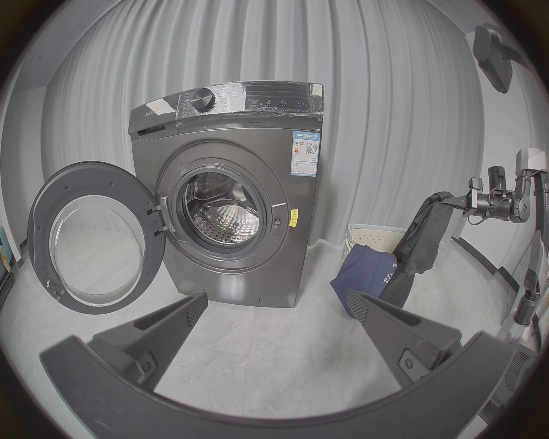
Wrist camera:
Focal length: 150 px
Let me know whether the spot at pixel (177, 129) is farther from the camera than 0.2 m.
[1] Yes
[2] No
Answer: [1] Yes
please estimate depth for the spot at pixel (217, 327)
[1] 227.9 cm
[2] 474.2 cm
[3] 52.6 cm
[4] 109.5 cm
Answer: [3] 52.6 cm
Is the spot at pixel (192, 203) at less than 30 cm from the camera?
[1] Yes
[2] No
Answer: [2] No
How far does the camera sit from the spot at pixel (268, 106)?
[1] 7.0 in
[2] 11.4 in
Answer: [2] 11.4 in
